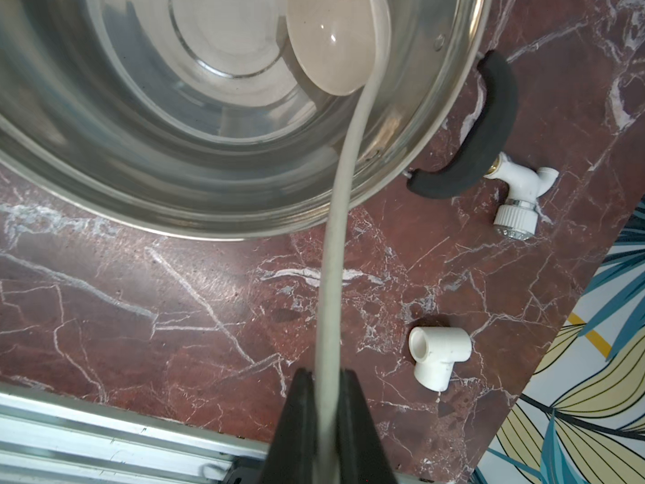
width across the small white pipe T-fitting @ (x=441, y=346) = 6.2 centimeters.
proximity winner the shiny steel pot vs the black pot handle = The black pot handle.
